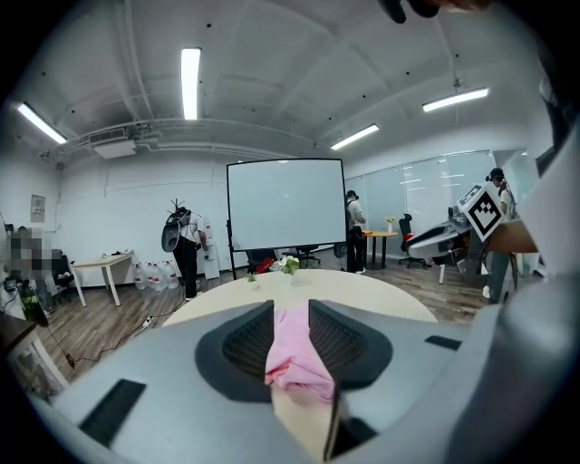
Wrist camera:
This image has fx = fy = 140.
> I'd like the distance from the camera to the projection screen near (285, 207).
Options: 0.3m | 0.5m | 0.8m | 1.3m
1.3m
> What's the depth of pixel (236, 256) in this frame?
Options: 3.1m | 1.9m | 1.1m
3.1m
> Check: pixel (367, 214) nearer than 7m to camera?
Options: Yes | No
Yes
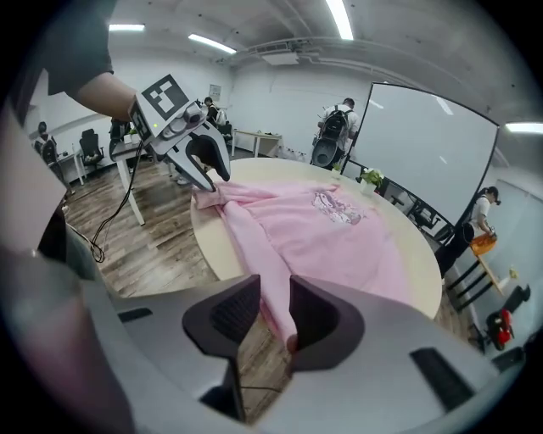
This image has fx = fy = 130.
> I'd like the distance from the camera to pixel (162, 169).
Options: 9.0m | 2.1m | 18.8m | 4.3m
2.1m
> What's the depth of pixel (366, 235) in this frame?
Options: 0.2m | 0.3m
0.3m
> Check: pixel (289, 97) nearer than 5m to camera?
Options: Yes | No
Yes
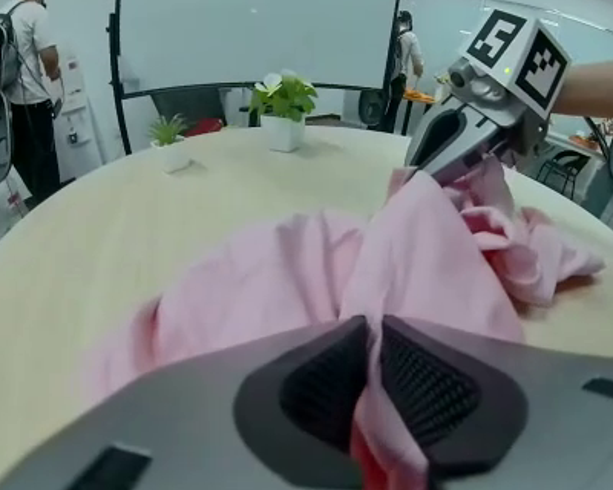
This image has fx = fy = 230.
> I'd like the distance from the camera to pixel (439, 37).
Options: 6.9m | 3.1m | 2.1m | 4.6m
2.1m
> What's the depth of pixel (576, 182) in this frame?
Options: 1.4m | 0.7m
1.4m
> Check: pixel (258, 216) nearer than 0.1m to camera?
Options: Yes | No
No
